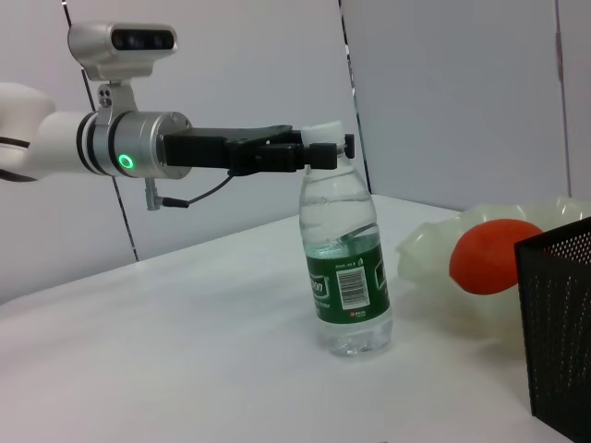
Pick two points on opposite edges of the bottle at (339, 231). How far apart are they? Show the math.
Real size ≈ 17.3 cm
Endpoints: (321, 125), (361, 352)
Apparent size = sqrt((361 - 321)^2 + (352 - 125)^2) = 230 px
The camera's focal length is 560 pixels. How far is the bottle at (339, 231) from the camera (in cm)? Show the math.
Depth = focal length * real size / apparent size = 560 * 17.3 / 230 = 42.1 cm
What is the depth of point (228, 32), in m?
0.843
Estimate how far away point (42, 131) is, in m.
0.488
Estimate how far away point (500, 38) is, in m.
0.628
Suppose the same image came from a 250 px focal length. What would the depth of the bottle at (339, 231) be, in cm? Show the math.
Depth = focal length * real size / apparent size = 250 * 17.3 / 230 = 18.8 cm
